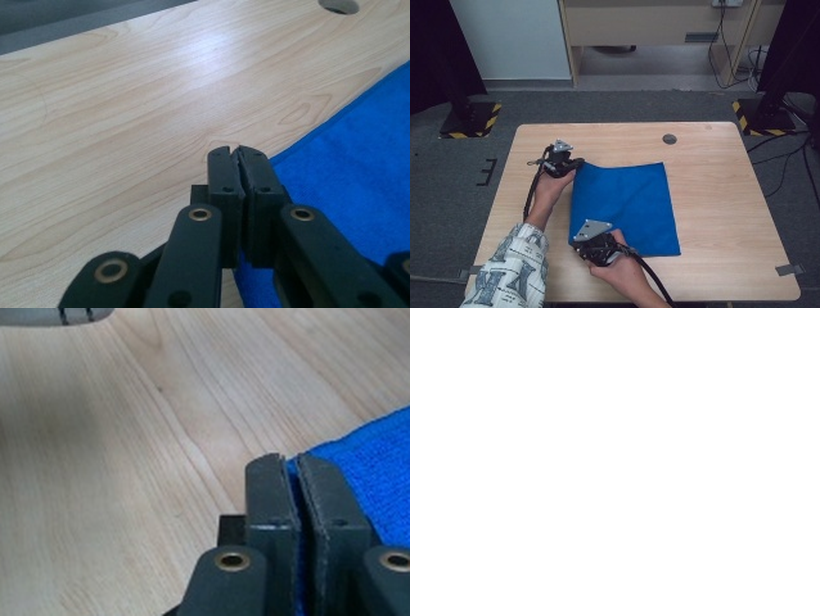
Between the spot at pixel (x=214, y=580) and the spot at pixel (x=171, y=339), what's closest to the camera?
spot at pixel (x=214, y=580)
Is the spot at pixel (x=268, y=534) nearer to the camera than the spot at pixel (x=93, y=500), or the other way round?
spot at pixel (x=268, y=534)
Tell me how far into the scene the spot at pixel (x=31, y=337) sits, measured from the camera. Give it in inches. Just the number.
9
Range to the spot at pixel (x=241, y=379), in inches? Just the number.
8
